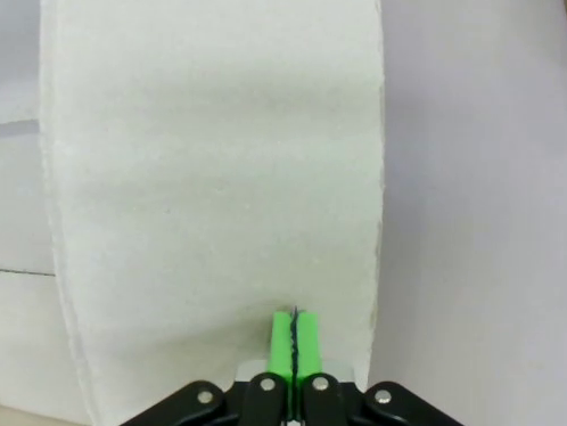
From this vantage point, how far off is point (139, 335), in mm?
Maybe 129 mm.
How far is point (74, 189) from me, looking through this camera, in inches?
4.6 in.
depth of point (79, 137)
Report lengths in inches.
About 4.5 in.
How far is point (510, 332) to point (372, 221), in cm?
Roughly 18.0 cm in a straight line.
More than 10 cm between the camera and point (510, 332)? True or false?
true
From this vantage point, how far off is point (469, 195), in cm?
The depth is 21.9 cm.
